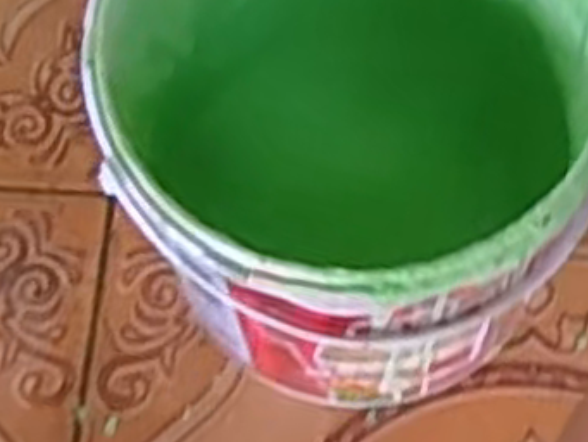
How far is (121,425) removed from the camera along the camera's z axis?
568mm

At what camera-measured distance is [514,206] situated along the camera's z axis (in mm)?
588

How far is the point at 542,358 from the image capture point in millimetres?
565

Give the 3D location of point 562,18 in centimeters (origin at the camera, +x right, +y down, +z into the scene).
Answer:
(10.4, -7.8, 47.2)

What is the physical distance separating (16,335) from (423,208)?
7.63 inches

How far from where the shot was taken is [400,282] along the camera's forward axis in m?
0.390

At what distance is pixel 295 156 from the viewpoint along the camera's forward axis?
1.890 feet

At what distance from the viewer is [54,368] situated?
578 millimetres

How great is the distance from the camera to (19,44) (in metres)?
0.633

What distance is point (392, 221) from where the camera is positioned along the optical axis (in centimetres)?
58.8

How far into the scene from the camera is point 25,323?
587 millimetres

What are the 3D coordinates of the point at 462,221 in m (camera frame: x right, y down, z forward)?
(0.080, 0.001, 0.590)

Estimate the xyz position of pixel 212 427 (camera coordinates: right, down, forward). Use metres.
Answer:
(-0.035, 0.090, 0.564)
